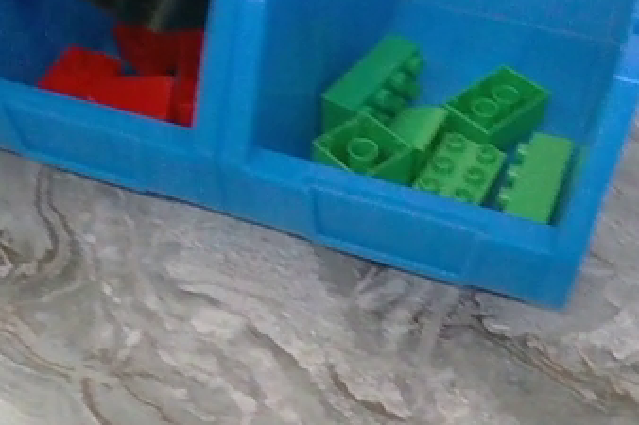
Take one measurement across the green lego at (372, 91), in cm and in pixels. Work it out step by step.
Physical span ≈ 3.1 cm
Endpoints: (352, 69), (394, 115)
Apparent span = √((394 − 352)² + (115 − 69)²) = 62 px
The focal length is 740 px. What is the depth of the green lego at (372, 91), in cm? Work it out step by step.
Depth = focal length × physical span ÷ apparent span = 740 × 3.1 ÷ 62 = 37.0 cm
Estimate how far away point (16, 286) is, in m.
0.343
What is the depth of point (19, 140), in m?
0.352
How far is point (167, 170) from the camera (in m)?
0.327
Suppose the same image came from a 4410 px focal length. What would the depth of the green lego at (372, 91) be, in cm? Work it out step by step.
Depth = focal length × physical span ÷ apparent span = 4410 × 3.1 ÷ 62 = 220.5 cm
